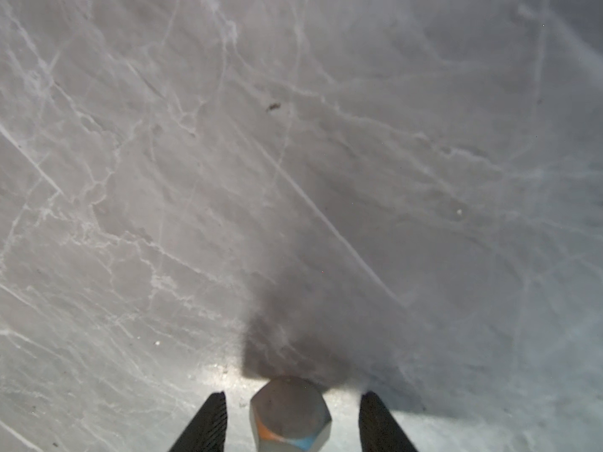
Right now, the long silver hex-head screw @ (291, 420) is 0.9 cm from the gripper tips.
